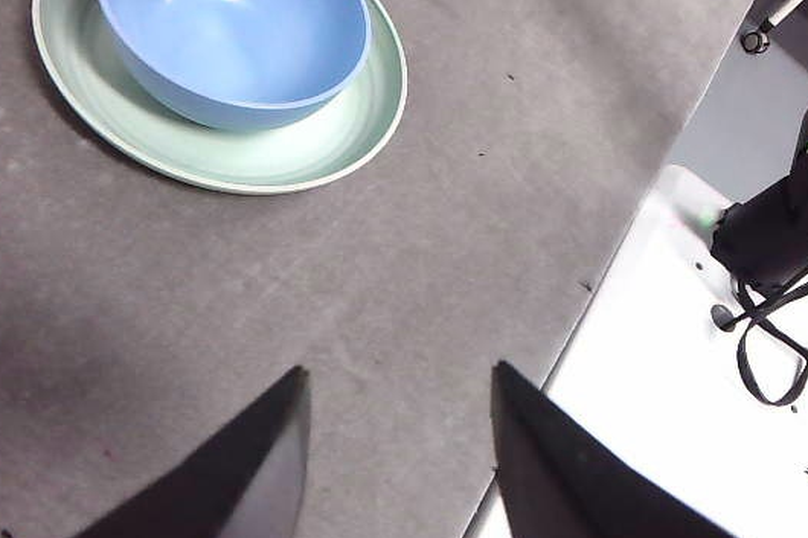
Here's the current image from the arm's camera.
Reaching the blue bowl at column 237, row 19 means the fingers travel 9.9 cm to the left, 3.8 cm up and 32.0 cm forward.
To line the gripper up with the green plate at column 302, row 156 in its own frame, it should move 5.8 cm to the left and 3.2 cm down.
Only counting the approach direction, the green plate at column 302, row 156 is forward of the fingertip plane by 27.2 cm.
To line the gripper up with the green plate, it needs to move 5.8 cm to the left.
